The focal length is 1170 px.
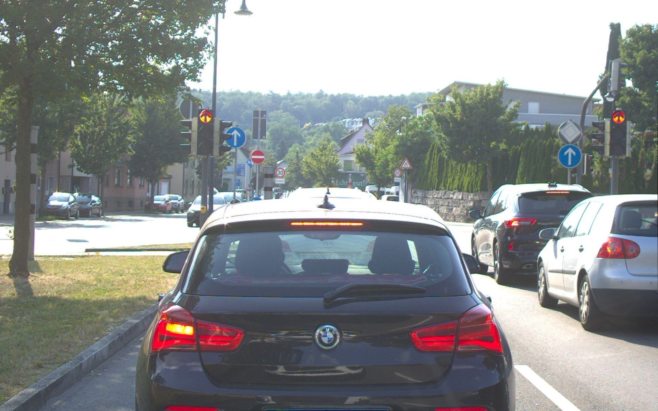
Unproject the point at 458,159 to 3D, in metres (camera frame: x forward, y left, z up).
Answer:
(74.45, -8.34, 2.63)

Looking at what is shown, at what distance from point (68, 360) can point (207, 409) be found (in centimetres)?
475

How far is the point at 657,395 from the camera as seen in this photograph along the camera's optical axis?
8766 millimetres

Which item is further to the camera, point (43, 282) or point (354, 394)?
point (43, 282)

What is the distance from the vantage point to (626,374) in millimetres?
9802

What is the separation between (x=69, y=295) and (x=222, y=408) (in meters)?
10.7

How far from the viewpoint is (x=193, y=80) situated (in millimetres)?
16815

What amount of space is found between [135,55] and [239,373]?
11.7m

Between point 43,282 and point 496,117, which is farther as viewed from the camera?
point 496,117

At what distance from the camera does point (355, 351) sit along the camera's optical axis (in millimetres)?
4865

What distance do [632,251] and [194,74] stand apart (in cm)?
791

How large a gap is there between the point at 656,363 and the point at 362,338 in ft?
20.1

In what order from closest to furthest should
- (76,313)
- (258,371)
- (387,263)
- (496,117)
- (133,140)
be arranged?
(258,371) → (387,263) → (76,313) → (496,117) → (133,140)

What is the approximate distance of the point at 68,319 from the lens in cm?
1223

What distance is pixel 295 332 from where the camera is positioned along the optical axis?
4.93m

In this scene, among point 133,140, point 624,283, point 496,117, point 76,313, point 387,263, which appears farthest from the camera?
point 133,140

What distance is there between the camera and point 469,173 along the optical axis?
70.5 metres

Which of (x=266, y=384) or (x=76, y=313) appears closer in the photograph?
(x=266, y=384)

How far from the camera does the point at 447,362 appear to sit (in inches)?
193

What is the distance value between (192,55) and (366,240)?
11591 millimetres

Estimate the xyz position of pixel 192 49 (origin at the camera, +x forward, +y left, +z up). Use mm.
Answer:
(16416, 1876, 2109)

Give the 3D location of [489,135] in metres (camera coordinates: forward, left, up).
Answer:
(61.54, -8.56, 3.41)

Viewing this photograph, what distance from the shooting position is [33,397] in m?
7.76
